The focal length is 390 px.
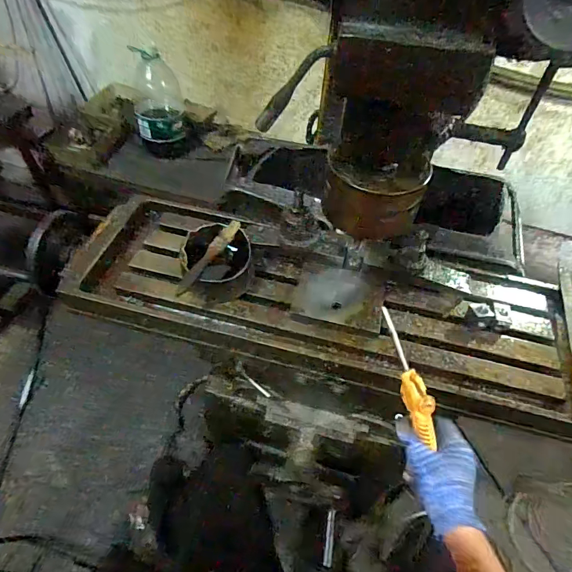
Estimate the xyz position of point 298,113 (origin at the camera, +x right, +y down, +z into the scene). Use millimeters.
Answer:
(54, -746, 1684)

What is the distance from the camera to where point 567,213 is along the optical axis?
1679mm

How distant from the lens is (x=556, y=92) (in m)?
1.37

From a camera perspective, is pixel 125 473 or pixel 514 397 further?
pixel 125 473

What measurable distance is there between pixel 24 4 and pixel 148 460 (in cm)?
195.2

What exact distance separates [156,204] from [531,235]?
1793 mm

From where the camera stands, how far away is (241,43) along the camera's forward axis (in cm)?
151.4

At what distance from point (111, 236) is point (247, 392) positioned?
35.4cm

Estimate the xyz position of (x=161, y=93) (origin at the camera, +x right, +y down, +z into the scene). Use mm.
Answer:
(-449, -696, 1408)

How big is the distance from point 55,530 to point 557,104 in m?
1.89

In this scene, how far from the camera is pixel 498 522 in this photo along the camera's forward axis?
120.7 centimetres

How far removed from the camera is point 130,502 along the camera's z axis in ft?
2.58

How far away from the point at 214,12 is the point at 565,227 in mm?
1708

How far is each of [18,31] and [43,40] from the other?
0.307ft

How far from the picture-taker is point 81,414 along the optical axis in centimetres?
71.2

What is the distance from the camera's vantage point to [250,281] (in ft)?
1.98

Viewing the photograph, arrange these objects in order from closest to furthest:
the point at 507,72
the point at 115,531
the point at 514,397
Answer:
the point at 514,397, the point at 115,531, the point at 507,72

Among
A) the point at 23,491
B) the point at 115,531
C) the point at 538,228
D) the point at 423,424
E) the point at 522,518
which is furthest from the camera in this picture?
the point at 538,228

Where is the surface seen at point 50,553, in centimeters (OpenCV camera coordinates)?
(-38.4, 43.5, 63.5)

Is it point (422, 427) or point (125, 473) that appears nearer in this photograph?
point (422, 427)

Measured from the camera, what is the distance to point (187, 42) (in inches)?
64.54

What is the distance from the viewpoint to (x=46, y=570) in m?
0.62
